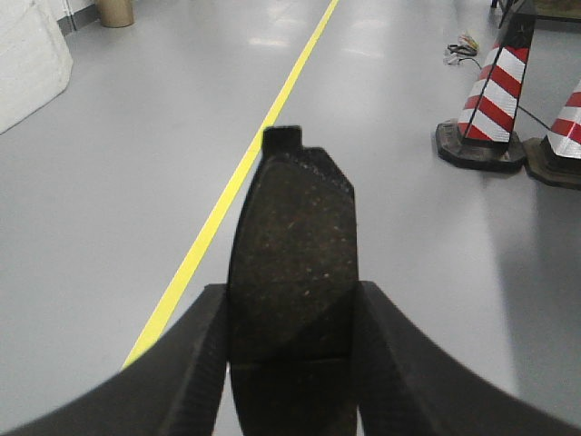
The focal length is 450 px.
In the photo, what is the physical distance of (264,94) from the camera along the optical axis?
2497 mm

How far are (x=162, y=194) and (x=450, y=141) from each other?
1287 mm

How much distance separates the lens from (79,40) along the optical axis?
3.126 m

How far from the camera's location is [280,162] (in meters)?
0.127

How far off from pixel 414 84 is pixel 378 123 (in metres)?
0.581

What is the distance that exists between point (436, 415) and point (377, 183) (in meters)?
1.848

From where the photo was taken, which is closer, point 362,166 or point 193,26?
point 362,166

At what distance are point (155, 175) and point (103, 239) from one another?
1.308 feet

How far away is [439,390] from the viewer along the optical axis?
0.256 ft

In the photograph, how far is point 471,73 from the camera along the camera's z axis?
9.233 ft

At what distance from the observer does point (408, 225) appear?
167.4 centimetres

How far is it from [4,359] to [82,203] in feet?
2.201

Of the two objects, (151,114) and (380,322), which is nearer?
(380,322)

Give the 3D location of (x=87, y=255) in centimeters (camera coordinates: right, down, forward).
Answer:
(-67.4, 17.2, 150.5)

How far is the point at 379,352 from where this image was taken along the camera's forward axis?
0.323 feet

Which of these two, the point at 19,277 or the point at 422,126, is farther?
the point at 422,126

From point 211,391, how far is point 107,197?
1791 millimetres

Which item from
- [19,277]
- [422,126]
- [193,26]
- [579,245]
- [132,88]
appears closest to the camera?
[19,277]

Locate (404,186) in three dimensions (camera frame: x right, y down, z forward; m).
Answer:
(0.476, -0.072, 1.865)

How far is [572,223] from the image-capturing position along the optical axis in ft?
5.619

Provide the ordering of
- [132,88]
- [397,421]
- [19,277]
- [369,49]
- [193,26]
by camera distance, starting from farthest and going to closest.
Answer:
[193,26]
[369,49]
[132,88]
[19,277]
[397,421]

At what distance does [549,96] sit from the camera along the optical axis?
2.586 meters

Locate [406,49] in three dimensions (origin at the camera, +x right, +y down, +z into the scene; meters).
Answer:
(0.803, -1.069, 3.113)
